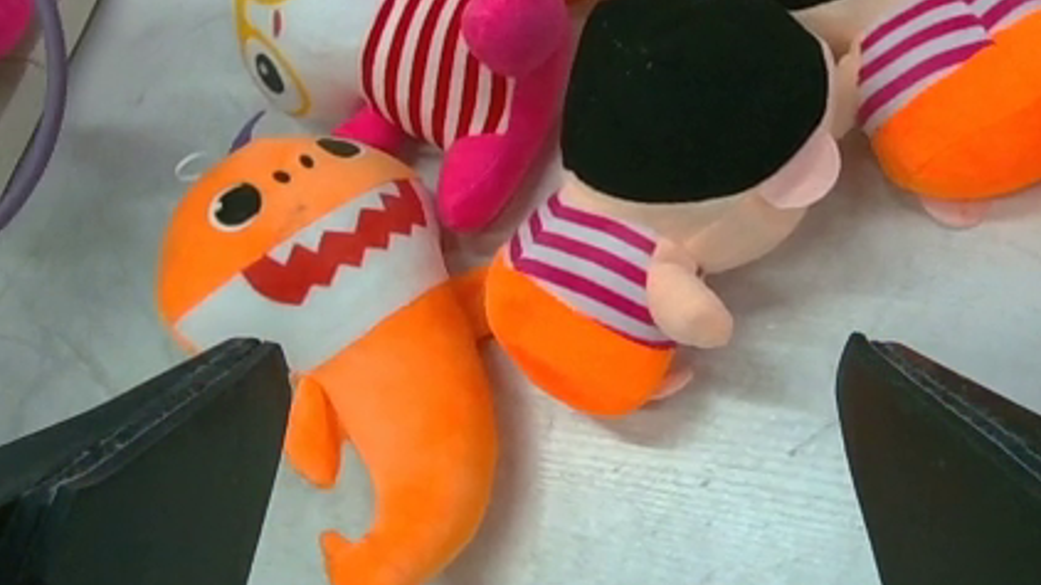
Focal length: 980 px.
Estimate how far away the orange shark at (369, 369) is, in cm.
40.9
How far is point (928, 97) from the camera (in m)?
0.351
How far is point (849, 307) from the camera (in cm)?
38.9
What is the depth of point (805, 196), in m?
0.335
